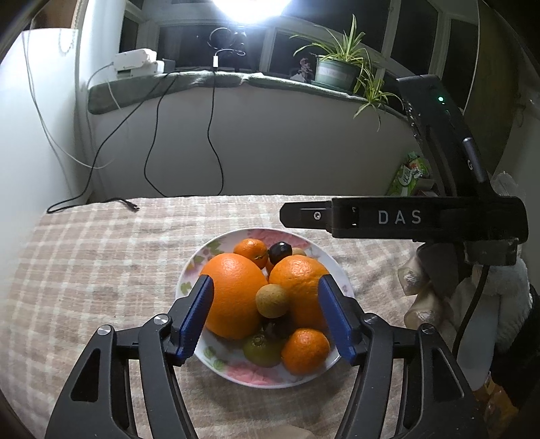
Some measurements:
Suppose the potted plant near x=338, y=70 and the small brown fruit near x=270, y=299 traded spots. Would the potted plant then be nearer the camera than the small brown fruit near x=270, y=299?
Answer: yes
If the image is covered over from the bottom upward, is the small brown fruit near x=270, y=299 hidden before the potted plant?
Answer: yes
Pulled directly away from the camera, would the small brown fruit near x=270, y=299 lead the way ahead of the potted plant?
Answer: no
